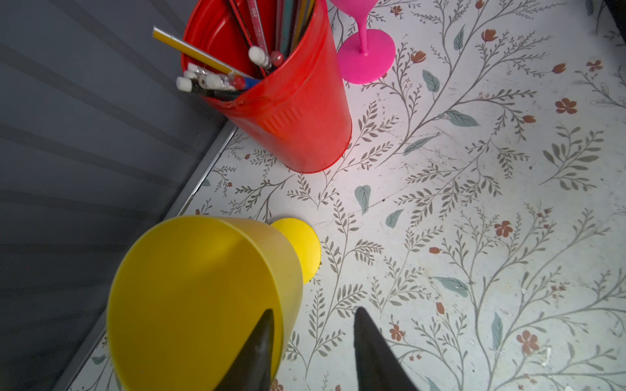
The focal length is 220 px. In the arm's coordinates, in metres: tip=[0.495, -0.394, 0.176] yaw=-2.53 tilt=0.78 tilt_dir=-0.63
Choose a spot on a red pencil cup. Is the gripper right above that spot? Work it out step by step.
Red pencil cup: pixel (292, 111)
Spot straight below the gripper: (355, 284)
Gap right in the image ≈ -0.023 m
Gap up in the image ≈ 0.122 m
Image right, in the arm's axes = (cos(yaw), sin(yaw)) = (cos(-2.53), sin(-2.53)) = (-0.819, -0.574)
Image up, in the arm's axes = (-sin(yaw), cos(yaw)) = (0.574, -0.819)
Move = gap right × image right + gap up × image up = -0.023 × (-0.819, -0.574) + 0.122 × (0.574, -0.819) = (0.089, -0.087) m
New position = tip + move = (0.495, -0.394) + (0.089, -0.087) = (0.584, -0.481) m
Length of the move = √(0.089² + (-0.087)²) = 0.124 m
Lined up (within 0.02 m)? 0.124 ≥ 0.02, so no
